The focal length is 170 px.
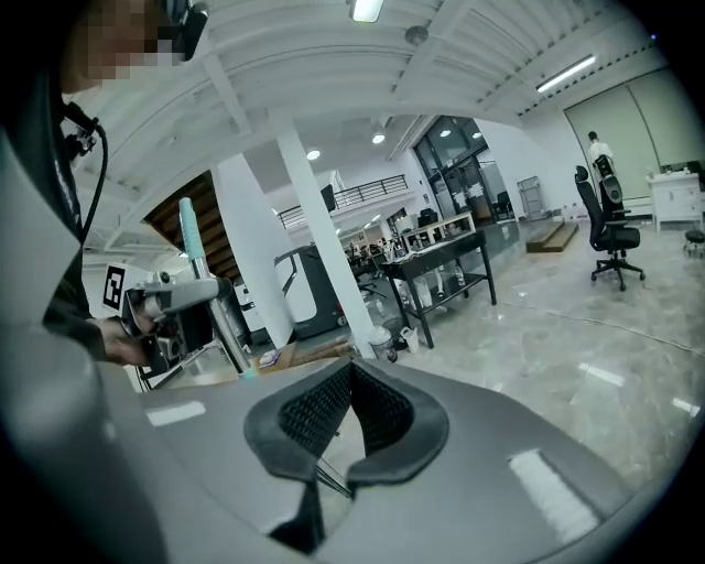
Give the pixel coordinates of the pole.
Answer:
[190, 237]

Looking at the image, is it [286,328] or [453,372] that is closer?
[453,372]

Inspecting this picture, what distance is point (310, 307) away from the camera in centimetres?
188.6

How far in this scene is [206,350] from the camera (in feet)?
9.76

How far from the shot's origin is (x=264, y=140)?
1.43 m

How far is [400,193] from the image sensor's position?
23.670 feet

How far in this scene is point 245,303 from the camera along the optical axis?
2.18m

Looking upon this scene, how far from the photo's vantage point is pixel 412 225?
7.39 metres

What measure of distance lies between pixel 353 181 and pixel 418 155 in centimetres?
321.4

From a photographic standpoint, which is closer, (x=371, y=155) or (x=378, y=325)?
(x=378, y=325)

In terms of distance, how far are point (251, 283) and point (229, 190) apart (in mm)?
1217

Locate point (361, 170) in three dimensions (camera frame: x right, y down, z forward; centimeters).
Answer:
(40.3, -499.1, 709.4)

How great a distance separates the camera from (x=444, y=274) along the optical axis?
1860mm

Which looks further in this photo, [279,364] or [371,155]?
[371,155]

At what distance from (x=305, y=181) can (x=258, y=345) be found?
231.2 centimetres

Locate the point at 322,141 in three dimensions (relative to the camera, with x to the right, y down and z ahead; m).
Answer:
(-1.104, -4.772, 4.926)

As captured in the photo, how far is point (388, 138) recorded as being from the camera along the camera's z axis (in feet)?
18.78

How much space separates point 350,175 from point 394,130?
2760 millimetres
